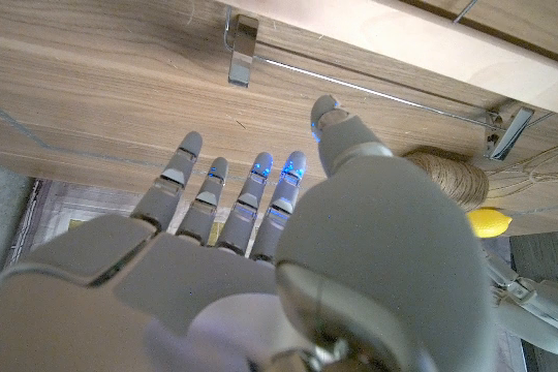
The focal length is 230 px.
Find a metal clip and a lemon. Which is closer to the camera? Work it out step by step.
Metal clip: at (247, 24), depth ≈ 18.7 cm
Lemon: at (488, 221), depth ≈ 49.0 cm
Comparison: 18.7 < 49.0
Closer: metal clip
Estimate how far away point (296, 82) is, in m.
0.25
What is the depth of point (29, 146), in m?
0.47
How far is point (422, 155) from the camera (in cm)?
32.4
